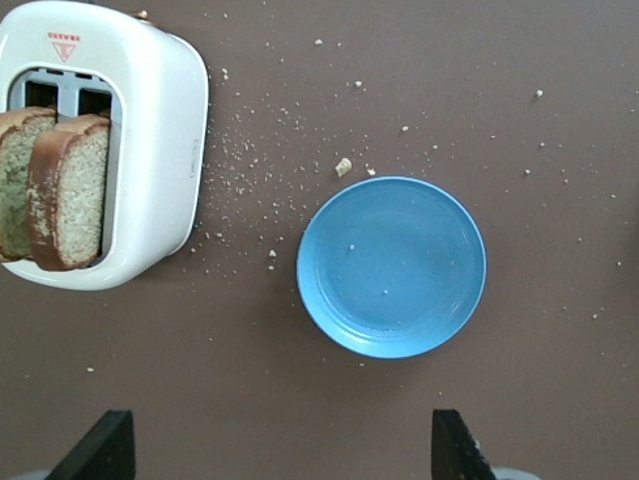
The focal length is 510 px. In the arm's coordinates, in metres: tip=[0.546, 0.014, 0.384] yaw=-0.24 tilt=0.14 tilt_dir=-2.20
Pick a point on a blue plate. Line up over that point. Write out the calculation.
Blue plate: pixel (392, 257)
Spot straight below the gripper: (326, 211)
Error right in the image ≈ 0.071 m
Error up in the image ≈ -0.054 m
Image right, in the arm's axes = (cos(yaw), sin(yaw)) = (cos(-0.24), sin(-0.24)) = (0.971, -0.238)
Image up, in the arm's axes = (-sin(yaw), cos(yaw)) = (0.238, 0.971)
Move = error right * image right + error up * image up = 0.071 * (0.971, -0.238) + (-0.054) * (0.238, 0.971) = (0.056, -0.069) m
Goal = tip + move = (0.546, 0.014) + (0.056, -0.069) = (0.602, -0.055) m
Distance to move = sqrt(0.056^2 + (-0.069)^2) = 0.089 m
Lined up already (within 0.02 m)? 0.089 >= 0.02, so no
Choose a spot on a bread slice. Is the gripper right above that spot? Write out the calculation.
Bread slice: pixel (0, 144)
Spot straight below the gripper: (326, 211)
Error right in the image ≈ -0.202 m
Error up in the image ≈ 0.082 m
Image right, in the arm's axes = (cos(yaw), sin(yaw)) = (cos(-0.24), sin(-0.24)) = (0.971, -0.238)
Image up, in the arm's axes = (-sin(yaw), cos(yaw)) = (0.238, 0.971)
Move = error right * image right + error up * image up = -0.202 * (0.971, -0.238) + 0.082 * (0.238, 0.971) = (-0.177, 0.128) m
Goal = tip + move = (0.546, 0.014) + (-0.177, 0.128) = (0.369, 0.142) m
Distance to move = sqrt((-0.177)^2 + 0.128^2) = 0.218 m
Lined up (within 0.02 m)? 0.218 >= 0.02, so no
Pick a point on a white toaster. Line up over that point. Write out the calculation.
White toaster: pixel (84, 59)
Spot straight below the gripper: (326, 211)
Error right in the image ≈ -0.170 m
Error up in the image ≈ 0.140 m
Image right, in the arm's axes = (cos(yaw), sin(yaw)) = (cos(-0.24), sin(-0.24)) = (0.971, -0.238)
Image up, in the arm's axes = (-sin(yaw), cos(yaw)) = (0.238, 0.971)
Move = error right * image right + error up * image up = -0.170 * (0.971, -0.238) + 0.140 * (0.238, 0.971) = (-0.132, 0.176) m
Goal = tip + move = (0.546, 0.014) + (-0.132, 0.176) = (0.414, 0.190) m
Distance to move = sqrt((-0.132)^2 + 0.176^2) = 0.220 m
Lined up already (within 0.02 m)? 0.220 >= 0.02, so no
